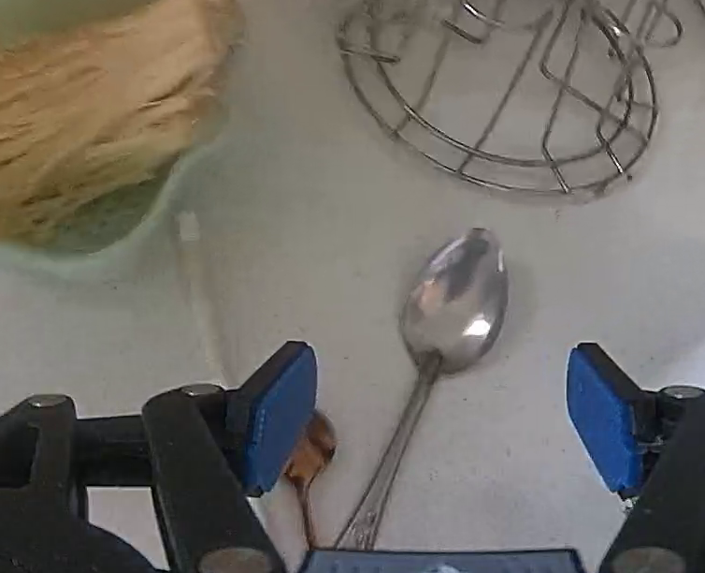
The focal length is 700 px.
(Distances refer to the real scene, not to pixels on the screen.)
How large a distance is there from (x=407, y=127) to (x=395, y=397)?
0.129 meters

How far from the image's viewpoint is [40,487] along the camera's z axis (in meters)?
0.075

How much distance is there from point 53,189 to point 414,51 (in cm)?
19.6

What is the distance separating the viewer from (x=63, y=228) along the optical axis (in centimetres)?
24.4

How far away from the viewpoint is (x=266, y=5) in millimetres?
345

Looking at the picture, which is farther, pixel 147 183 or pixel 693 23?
pixel 693 23

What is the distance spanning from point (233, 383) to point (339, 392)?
1.59 inches

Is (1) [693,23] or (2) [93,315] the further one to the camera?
(1) [693,23]

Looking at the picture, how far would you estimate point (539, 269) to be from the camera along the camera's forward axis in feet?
0.978

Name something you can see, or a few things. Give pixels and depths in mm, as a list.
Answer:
- spoon [457,296]: 278 mm

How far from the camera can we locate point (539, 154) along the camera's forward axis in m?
0.324

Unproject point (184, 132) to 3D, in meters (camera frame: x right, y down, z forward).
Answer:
(-0.055, -0.048, 0.219)

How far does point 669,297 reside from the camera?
299mm

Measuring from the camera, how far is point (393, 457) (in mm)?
257

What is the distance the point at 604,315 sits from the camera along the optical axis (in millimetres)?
292

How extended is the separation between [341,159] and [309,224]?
0.037 metres

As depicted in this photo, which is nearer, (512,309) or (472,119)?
(512,309)

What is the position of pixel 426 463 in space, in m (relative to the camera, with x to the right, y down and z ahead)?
(0.027, 0.067, 0.257)
